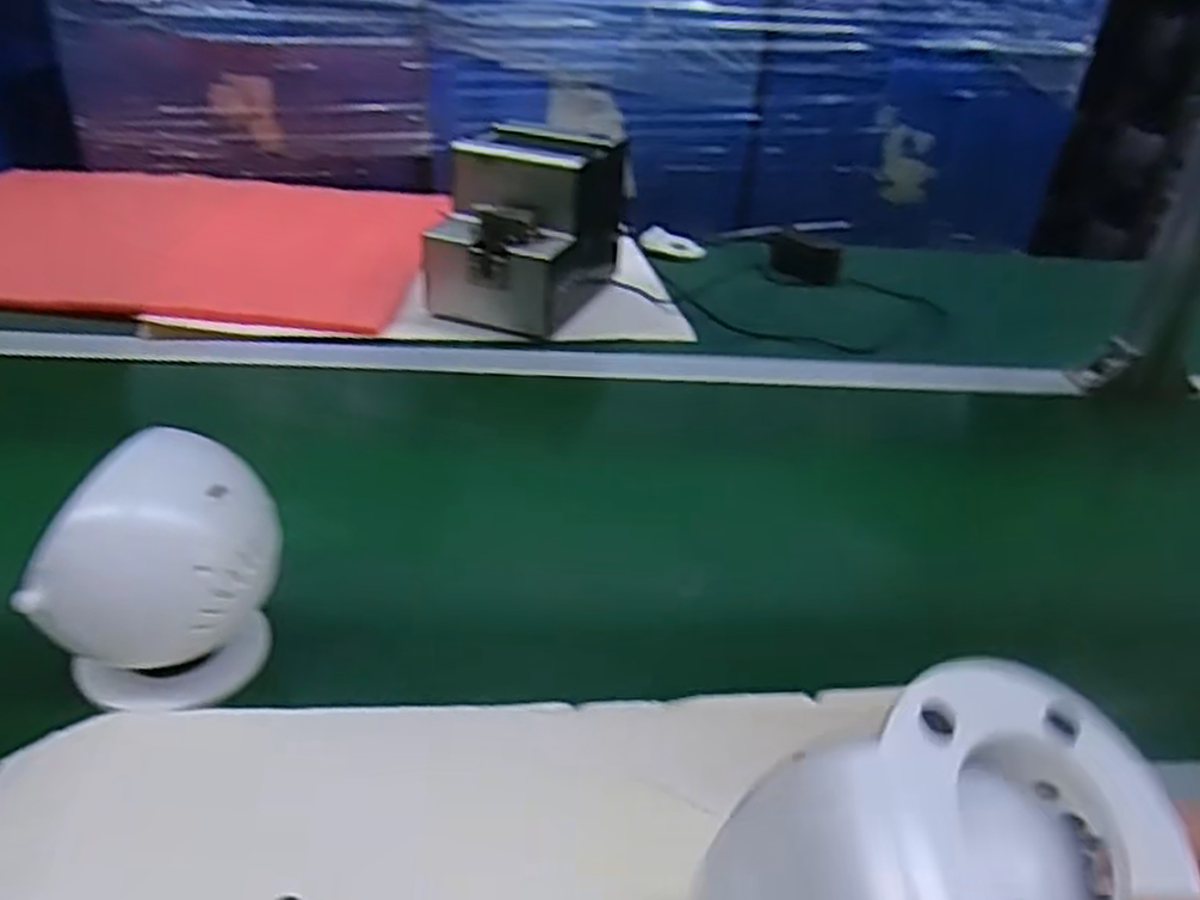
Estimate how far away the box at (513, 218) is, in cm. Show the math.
Edge pixels: (525, 124), (525, 337)
Physical size ≈ 20.1 cm
Apparent size = 337 − 124 = 213 px
Focal length ≈ 920 px
Depth = focal length × physical size ÷ apparent size = 920 × 20.1 ÷ 213 = 86.8 cm
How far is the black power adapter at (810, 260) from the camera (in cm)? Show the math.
Edge pixels: (769, 247), (841, 268)
Physical size ≈ 8.4 cm
Apparent size = √((841 − 769)² + (268 − 247)²) = 75 px
Depth = focal length × physical size ÷ apparent size = 920 × 8.4 ÷ 75 = 103.0 cm
